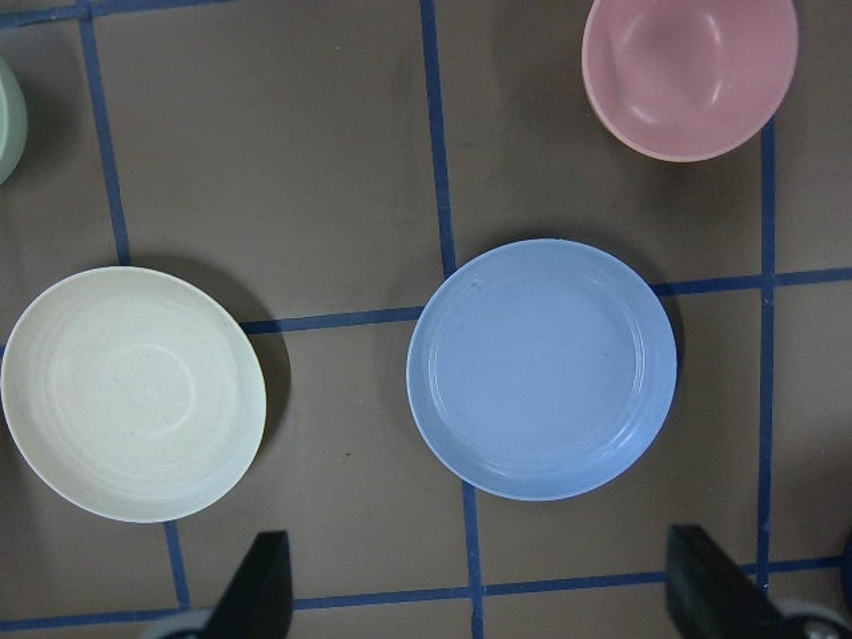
Operator: If we want the gripper closer to the blue plate at x=542, y=372, do we nudge it right or left?
Robot: Right
Operator: I need the blue plate at x=542, y=372 at the pink plate at x=684, y=76. Do I move it left or right in the picture?
Robot: Right
Operator: Please state whether the pink plate at x=684, y=76 is down or up from the blue plate at x=542, y=372 in the image frame.
Robot: Up
Operator: Is the gripper's fingertip position past the pink plate at x=684, y=76 after moving 500 mm forward?
Robot: Yes
